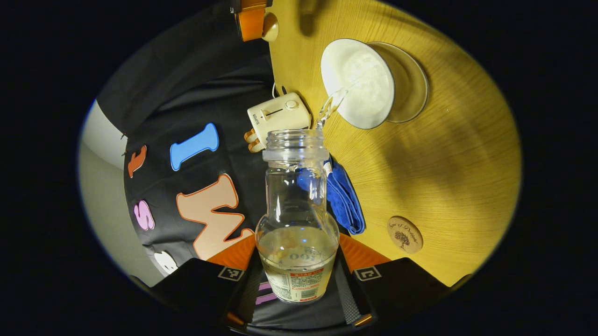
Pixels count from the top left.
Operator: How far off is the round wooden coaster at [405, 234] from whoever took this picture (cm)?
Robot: 18.6 cm
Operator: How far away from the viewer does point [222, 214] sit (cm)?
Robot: 45.7 cm
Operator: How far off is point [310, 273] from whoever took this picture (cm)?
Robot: 7.2 cm
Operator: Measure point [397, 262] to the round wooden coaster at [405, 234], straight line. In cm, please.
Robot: 18.3 cm
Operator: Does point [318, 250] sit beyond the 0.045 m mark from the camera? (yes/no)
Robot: yes
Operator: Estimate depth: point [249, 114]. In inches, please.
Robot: 13.2 in
